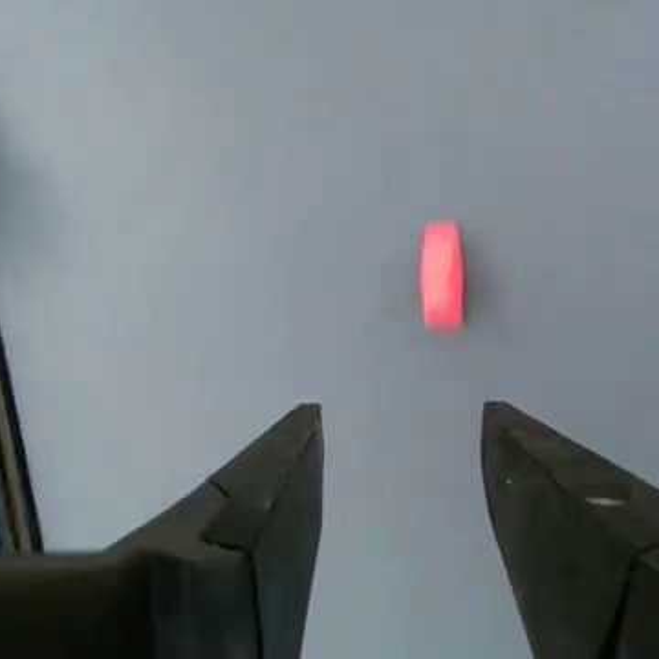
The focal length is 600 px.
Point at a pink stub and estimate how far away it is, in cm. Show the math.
Position in the image: (443, 268)
Edge pixels: (438, 222), (444, 330)
Size in the image = sqrt((444 - 438)^2 + (330 - 222)^2) = 108 px
Real size: about 3.1 cm
Depth = focal length * real size / size in the image = 600 * 3.1 / 108 = 17.2 cm
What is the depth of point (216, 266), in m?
0.22
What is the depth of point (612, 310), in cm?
15.4
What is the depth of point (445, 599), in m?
0.18
